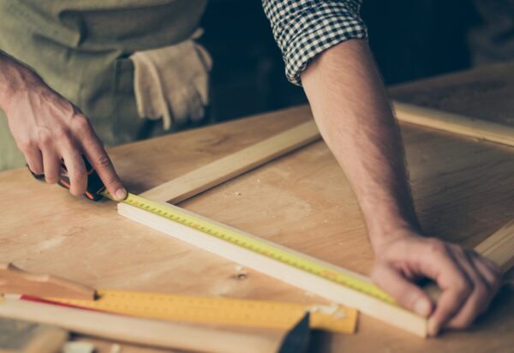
Question: If I'm looking through this camera, how far away is the long wooden plank at 280,270? A rough figure will do. Spell it out.
Answer: Forty-five inches.

Question: How far is point 15,160 from me, looking through this camera? A rough figure will do. Spell it out.
Answer: Sixty-six inches.

Question: Is point 336,272 less than 20 inches away from where the picture was taken? Return a boolean.
Answer: False

Question: what depth is point 149,261 at
A rough figure will do. Spell it out.
Answer: Forty-seven inches.

Question: What's the camera depth reading for point 280,238? A rough figure will do. Spell it out.
Answer: Forty-eight inches.

